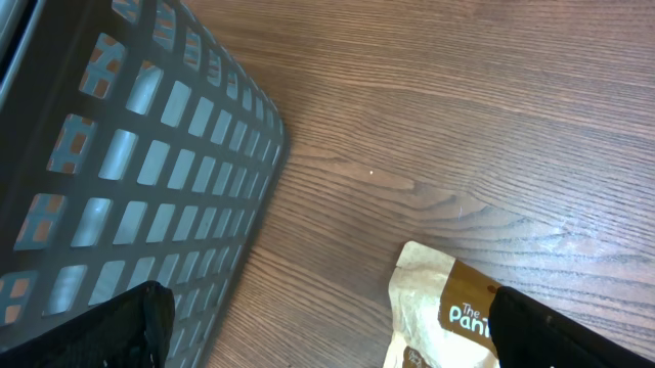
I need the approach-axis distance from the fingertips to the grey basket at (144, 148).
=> 3.8 inches
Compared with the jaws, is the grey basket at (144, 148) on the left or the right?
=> Left
